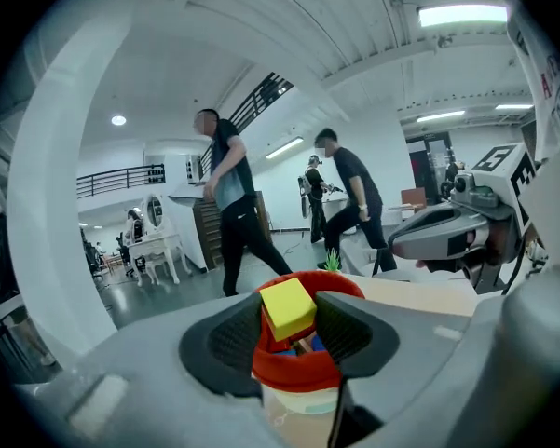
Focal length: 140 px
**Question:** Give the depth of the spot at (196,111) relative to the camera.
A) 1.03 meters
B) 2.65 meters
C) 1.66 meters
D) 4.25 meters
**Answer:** D

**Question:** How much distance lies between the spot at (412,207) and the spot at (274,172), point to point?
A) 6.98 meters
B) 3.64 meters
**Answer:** B

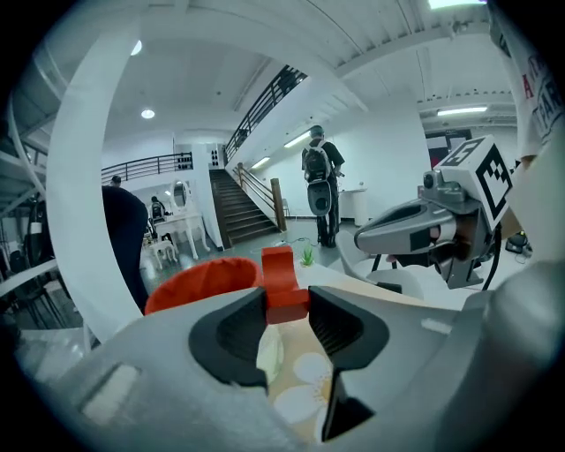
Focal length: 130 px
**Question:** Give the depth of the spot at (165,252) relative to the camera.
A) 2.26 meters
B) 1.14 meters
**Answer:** A

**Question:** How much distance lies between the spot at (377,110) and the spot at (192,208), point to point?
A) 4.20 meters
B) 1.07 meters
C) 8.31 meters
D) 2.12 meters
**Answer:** A

